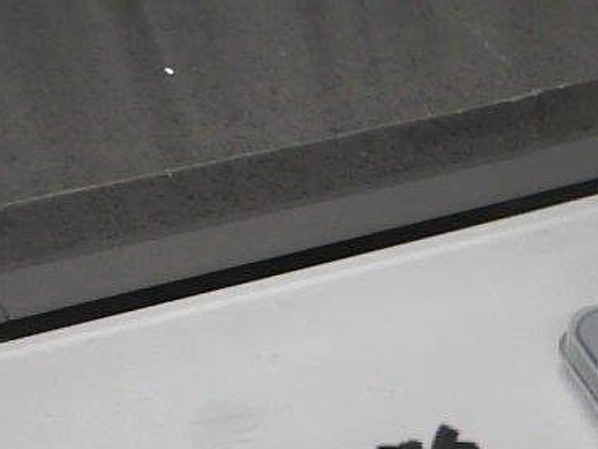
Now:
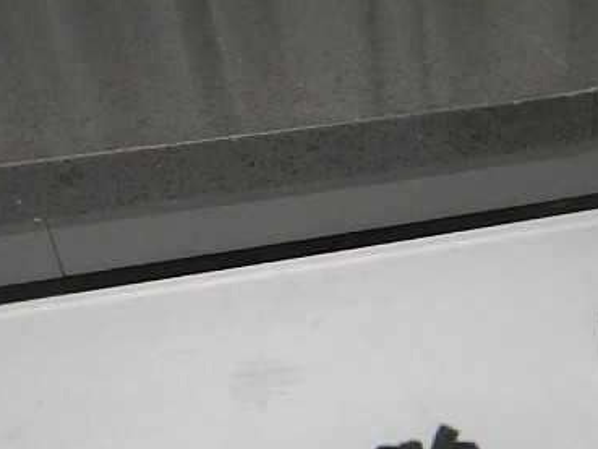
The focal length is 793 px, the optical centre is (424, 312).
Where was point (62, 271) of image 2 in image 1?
[5, 316]
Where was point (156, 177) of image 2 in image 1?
[91, 219]
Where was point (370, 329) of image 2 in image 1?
[327, 362]
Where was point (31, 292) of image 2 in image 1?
out of view
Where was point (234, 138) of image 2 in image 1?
[170, 173]
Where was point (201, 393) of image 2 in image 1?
[159, 448]
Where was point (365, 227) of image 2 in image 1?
[315, 245]
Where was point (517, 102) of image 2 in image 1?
[462, 112]
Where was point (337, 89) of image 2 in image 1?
[275, 105]
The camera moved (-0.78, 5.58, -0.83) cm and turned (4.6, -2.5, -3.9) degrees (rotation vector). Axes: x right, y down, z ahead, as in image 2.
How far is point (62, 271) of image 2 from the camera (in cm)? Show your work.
In image 1: (5, 316)
Lens distortion: small
Corrected for the turn = (5, 316) rotated by (-4.6, 2.5, 3.9) degrees = (46, 352)
Parallax in y = 352 - 271 = 81 px
Pixels from centre = 352 - 312 = 40 px
Depth = (focal length · move down - pixels from centre · move ahead) / parallax = (793 · 5.58 - 40 · (-0.83)) / 81 = (4424.94 - (-33.2)) / 81 = 4458.14 / 81 = 55.0 cm
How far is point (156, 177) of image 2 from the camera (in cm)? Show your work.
In image 1: (91, 219)
Lens distortion: small
Corrected for the turn = (91, 219) rotated by (-4.6, 2.5, 3.9) degrees = (138, 263)
Parallax in y = 263 - 177 = 86 px
Pixels from centre = 263 - 312 = -49 px
Depth = (focal length · move down - pixels from centre · move ahead) / parallax = (793 · 5.58 - (-49) · (-0.83)) / 86 = (4424.94 - 40.67) / 86 = 4384.27 / 86 = 51.0 cm
